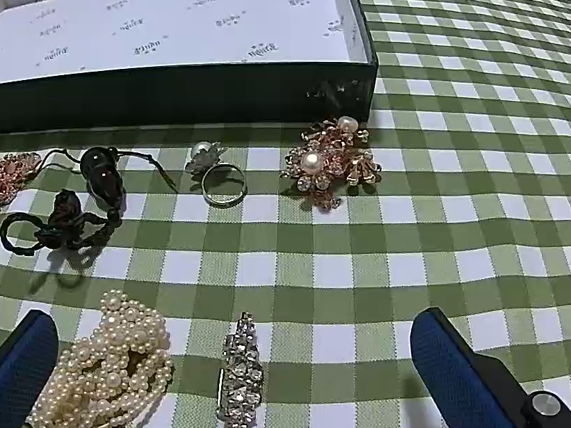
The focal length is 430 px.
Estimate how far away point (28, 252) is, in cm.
15.5
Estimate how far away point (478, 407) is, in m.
0.070
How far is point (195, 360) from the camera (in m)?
0.137
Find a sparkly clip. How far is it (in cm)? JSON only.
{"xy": [240, 379], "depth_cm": 12.9}
